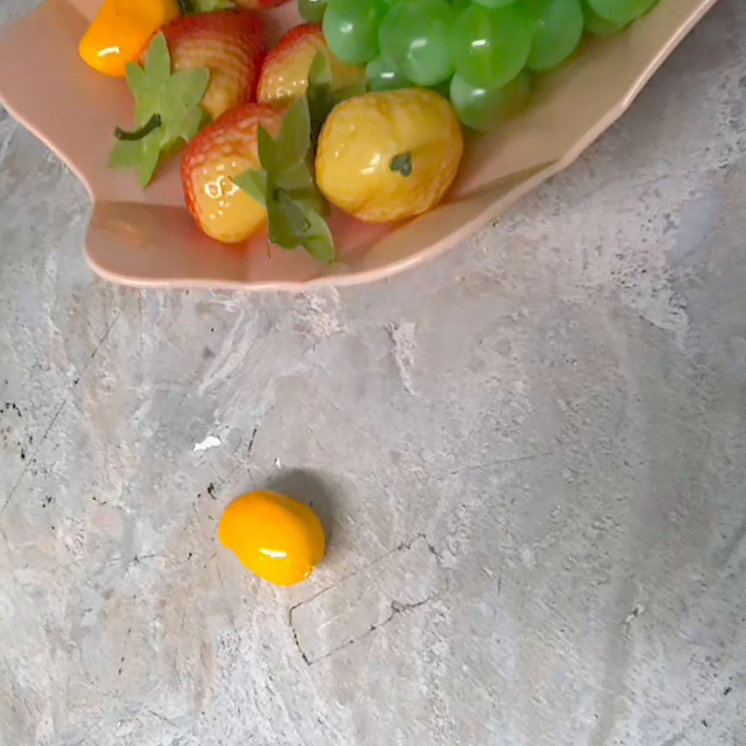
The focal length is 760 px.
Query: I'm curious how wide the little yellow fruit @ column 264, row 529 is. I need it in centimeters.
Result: 3
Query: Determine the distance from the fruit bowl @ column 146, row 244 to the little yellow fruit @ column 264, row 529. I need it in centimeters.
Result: 9
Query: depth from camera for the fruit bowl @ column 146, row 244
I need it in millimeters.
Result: 230
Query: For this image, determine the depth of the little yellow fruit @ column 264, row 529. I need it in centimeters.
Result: 24
